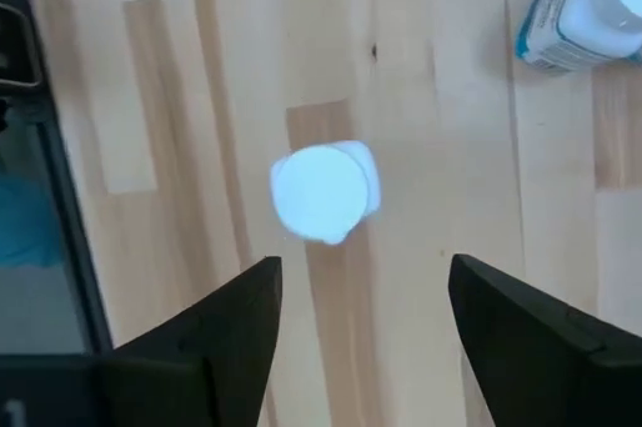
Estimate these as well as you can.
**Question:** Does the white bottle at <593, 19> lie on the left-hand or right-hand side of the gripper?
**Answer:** right

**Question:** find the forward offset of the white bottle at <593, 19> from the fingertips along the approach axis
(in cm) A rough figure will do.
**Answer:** 8 cm

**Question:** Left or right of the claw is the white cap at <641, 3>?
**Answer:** right

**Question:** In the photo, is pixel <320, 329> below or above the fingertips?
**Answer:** below

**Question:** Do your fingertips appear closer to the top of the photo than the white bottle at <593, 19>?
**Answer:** no

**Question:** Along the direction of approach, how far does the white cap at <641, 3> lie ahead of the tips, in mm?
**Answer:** 67 mm

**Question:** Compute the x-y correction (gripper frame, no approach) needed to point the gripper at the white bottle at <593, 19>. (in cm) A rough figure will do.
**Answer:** right: 10 cm, then up: 7 cm

